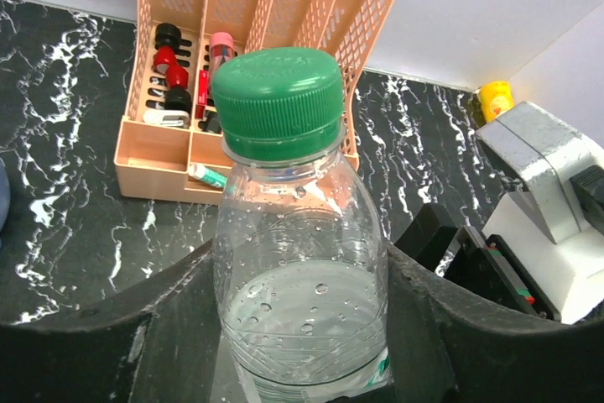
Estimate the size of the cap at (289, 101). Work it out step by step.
Actual size ≈ 3.3 cm
Edges: (219, 115), (342, 92)
Size in pixels = √((342 − 219)² + (115 − 92)²) = 125 px
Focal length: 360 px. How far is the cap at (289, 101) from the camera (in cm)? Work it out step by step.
Distance from the camera = focal length × actual size / size in pixels = 360 × 3.3 / 125 = 9.5 cm
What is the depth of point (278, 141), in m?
0.094
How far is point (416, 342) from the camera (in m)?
0.096
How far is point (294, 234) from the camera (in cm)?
10.8
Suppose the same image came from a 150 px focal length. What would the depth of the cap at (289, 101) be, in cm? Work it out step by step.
Distance from the camera = focal length × actual size / size in pixels = 150 × 3.3 / 125 = 4.0 cm
